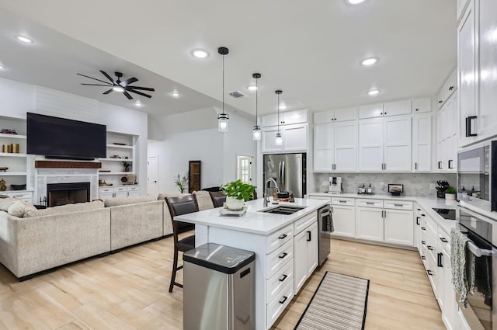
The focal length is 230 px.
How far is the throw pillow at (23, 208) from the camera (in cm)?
301.7
